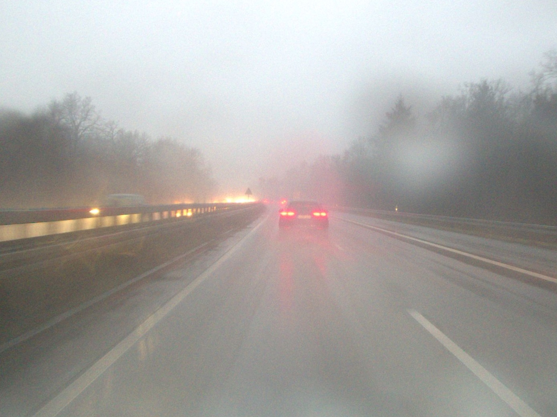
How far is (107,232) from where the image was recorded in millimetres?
13317

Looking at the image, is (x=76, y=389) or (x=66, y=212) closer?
(x=76, y=389)

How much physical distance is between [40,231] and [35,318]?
2.15 meters

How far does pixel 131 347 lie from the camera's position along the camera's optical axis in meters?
6.94

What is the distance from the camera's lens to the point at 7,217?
8670mm

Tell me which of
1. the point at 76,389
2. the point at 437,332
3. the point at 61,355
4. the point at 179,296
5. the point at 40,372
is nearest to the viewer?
the point at 76,389

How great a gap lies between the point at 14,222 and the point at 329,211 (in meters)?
14.6

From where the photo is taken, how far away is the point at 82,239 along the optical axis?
10.2 meters

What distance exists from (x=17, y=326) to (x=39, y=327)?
43 cm

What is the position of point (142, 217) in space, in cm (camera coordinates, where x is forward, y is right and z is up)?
(1772, -368, -23)

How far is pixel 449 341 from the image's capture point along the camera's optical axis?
285 inches

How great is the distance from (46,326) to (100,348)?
1011 mm

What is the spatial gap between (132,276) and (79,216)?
1538mm

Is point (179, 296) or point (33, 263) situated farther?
point (179, 296)

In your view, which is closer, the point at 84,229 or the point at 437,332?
the point at 437,332

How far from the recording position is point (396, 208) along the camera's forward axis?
5797 cm

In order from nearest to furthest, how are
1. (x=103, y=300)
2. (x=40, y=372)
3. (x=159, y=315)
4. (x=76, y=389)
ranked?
(x=76, y=389) → (x=40, y=372) → (x=159, y=315) → (x=103, y=300)

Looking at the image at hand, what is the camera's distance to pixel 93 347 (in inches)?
266

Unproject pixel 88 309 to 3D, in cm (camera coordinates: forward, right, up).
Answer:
(880, -254, -129)

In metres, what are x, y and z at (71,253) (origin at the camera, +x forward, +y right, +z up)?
(10.07, -3.17, -0.66)

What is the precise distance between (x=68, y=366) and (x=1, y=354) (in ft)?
2.10

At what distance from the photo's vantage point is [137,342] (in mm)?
7076

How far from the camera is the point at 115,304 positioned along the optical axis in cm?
957
